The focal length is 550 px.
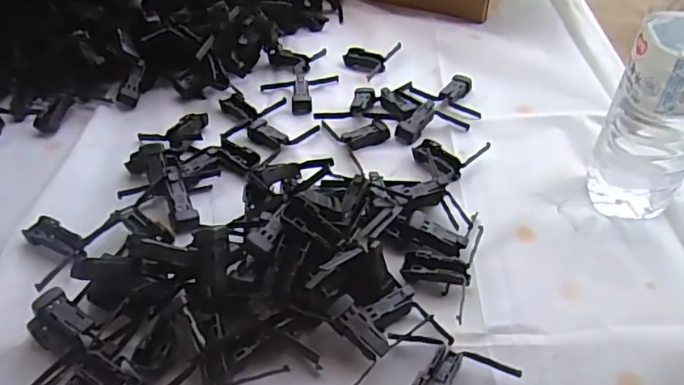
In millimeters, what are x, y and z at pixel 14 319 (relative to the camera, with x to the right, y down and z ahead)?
(-221, 85, 372)

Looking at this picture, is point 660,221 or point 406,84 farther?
point 406,84

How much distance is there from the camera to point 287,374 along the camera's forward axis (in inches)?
13.73

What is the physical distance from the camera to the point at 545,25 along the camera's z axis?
0.67 m

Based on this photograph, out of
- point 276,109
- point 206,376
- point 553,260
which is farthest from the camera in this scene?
point 276,109

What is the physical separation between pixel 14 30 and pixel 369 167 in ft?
1.30

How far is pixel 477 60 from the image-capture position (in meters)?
0.61

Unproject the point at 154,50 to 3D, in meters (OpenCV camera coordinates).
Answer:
(-0.197, -0.149, 0.578)

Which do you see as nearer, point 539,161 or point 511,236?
point 511,236

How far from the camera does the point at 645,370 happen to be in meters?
0.34

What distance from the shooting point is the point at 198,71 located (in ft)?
1.86

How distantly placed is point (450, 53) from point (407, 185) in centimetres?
24.0

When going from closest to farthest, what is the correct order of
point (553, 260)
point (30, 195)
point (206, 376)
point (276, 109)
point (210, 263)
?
point (206, 376)
point (210, 263)
point (553, 260)
point (30, 195)
point (276, 109)

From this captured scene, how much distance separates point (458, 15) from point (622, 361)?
0.48m

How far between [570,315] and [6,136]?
0.52m

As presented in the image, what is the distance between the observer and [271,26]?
585 millimetres

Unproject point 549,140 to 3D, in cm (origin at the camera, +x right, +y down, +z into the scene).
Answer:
(19.1, -4.8, 50.9)

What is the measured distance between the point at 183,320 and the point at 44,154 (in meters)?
0.26

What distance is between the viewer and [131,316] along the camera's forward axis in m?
0.38

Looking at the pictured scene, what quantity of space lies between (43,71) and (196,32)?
0.16 m

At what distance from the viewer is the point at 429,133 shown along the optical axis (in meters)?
0.53

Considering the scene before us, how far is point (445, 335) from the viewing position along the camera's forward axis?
1.196 feet

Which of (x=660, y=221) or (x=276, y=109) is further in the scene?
(x=276, y=109)
